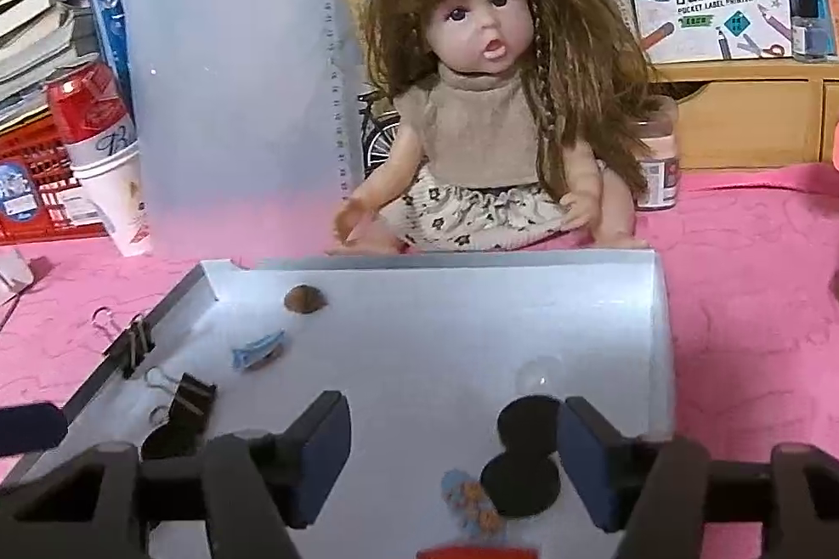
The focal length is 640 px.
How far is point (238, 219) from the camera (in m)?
0.488
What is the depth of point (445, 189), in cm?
45.2
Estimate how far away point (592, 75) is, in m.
0.381
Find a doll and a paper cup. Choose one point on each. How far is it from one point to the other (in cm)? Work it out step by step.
Doll: at (512, 67), depth ≈ 38.6 cm
Paper cup: at (110, 182), depth ≈ 49.1 cm
Gap in the image plane ≈ 34.1 cm
Depth gap = 49.1 − 38.6 = 10.5 cm
Total distance = √(gap in the image plane² + depth gap²) = √(34.1² + 10.5²) = 35.7 cm
